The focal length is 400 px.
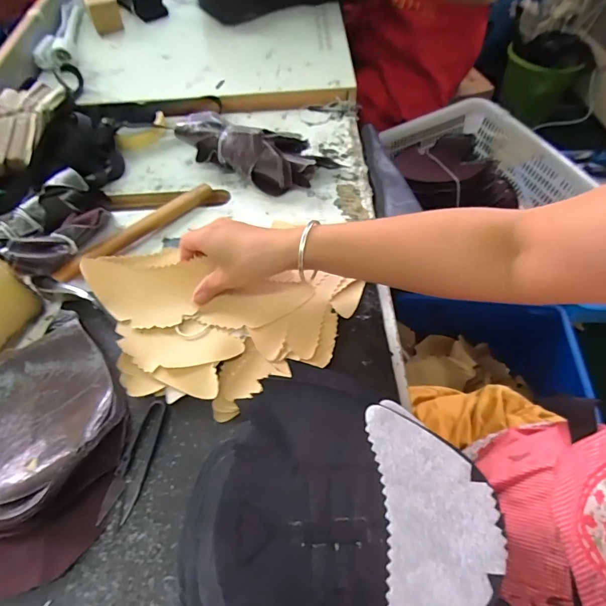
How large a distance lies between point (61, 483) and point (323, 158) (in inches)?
18.90

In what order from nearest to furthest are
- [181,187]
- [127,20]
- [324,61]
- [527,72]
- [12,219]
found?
[12,219]
[181,187]
[324,61]
[127,20]
[527,72]

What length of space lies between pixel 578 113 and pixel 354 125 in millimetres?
1658

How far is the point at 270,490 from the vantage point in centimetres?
26.8

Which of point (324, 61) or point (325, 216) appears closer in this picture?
point (325, 216)

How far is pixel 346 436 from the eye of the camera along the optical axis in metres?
0.293

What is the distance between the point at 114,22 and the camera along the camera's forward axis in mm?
751

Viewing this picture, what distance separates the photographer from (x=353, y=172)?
55.6 cm

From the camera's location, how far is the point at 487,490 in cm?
26.5

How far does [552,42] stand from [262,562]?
2229mm

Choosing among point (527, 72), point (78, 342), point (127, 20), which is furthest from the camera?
point (527, 72)

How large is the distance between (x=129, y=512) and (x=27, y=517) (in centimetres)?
7.3

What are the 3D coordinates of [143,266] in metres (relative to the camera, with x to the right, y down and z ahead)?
(-0.166, -0.039, 0.418)

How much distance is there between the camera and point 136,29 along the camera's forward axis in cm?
76.8

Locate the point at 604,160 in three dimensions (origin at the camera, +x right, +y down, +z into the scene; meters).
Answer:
(0.820, -0.389, 1.087)

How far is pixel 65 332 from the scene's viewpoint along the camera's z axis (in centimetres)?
38.6

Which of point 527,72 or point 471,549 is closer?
point 471,549

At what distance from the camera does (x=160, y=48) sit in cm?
70.3

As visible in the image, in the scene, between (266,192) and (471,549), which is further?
(266,192)

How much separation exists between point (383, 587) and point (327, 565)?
0.035 meters

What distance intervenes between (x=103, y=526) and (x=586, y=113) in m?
2.199

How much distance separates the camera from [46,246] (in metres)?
0.433

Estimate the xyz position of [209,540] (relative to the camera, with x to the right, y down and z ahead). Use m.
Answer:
(-0.058, 0.146, 0.246)
